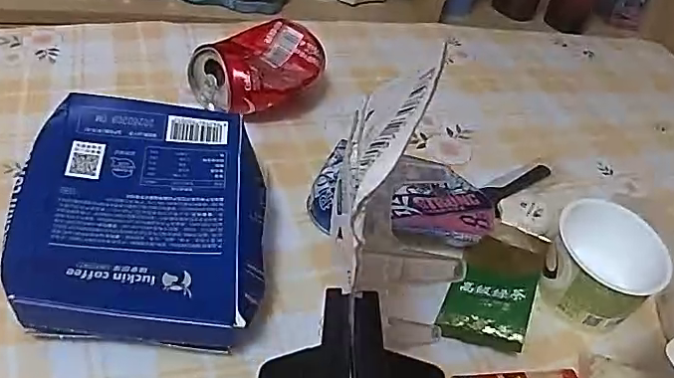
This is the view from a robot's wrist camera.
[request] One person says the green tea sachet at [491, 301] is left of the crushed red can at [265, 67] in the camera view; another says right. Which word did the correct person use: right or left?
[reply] Right
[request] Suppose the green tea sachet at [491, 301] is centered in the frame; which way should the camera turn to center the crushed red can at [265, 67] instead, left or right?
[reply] Left
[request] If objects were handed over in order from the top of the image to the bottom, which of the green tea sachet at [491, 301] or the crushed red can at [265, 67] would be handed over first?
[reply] The crushed red can
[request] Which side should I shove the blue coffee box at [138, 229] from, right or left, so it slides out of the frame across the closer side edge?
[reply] Right
